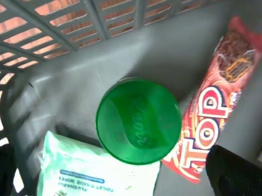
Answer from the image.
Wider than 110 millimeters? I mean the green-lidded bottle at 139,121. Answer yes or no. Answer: no
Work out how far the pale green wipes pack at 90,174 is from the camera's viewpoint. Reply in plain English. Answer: 218 millimeters, roughly.
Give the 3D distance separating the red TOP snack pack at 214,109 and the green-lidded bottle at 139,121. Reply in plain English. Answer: The distance is about 106 millimeters.
